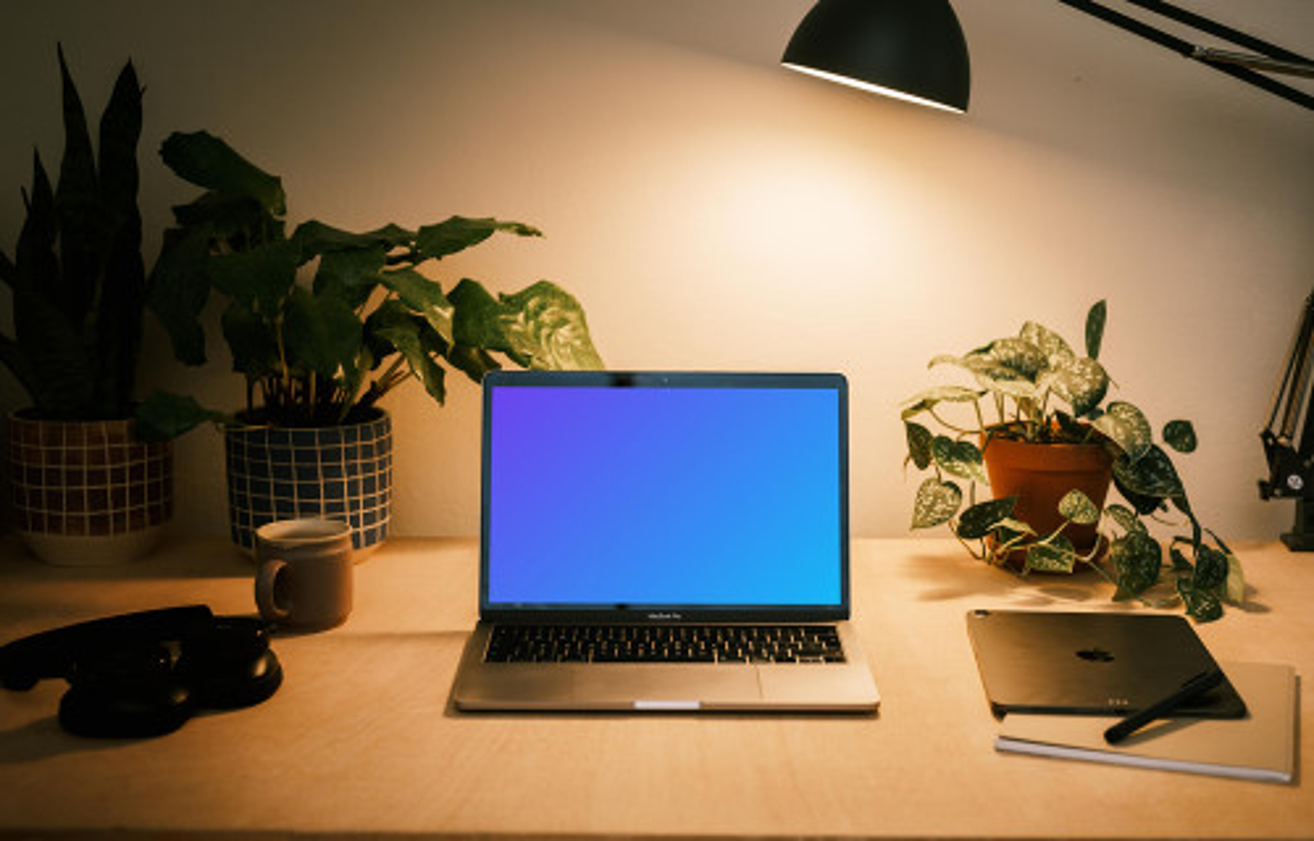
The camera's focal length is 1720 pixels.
The grid patterned planter near column 311, row 477: how long?
Approximately 0.14 m.
Next, the distance between the terracotta pot near column 1049, row 482 and the laptop near column 663, row 545.
The distance is about 0.38 m.
Can I get the width of the headphone ear cup near column 124, row 695?
I'd say 0.06 m.
Quick check: width of the laptop near column 663, row 545?
Best guess: 0.30 m.
Which of these two is the bigger thing: the laptop keyboard, the headphone ear cup near column 124, row 695?
The laptop keyboard, I'd say.
Determine whether the terracotta pot near column 1049, row 482 or the headphone ear cup near column 124, row 695 is closer to the camera.
The headphone ear cup is closer.
